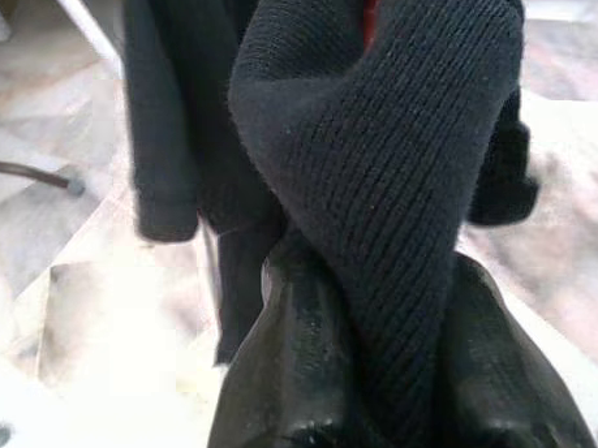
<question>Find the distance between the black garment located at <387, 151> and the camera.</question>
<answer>About 6.0 centimetres.</answer>
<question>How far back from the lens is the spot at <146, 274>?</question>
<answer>About 93.5 centimetres.</answer>
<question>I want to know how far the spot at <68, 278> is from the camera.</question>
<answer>About 95.5 centimetres.</answer>
